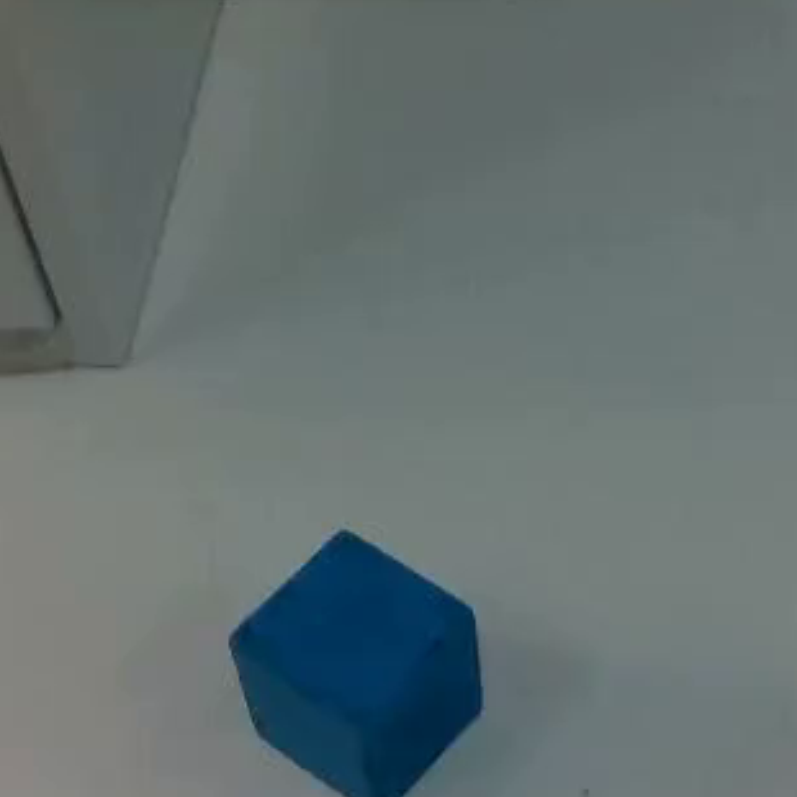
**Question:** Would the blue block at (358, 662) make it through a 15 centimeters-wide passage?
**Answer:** yep

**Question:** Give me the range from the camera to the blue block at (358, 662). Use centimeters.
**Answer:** The picture puts the blue block at (358, 662) at a depth of 42.7 centimeters.

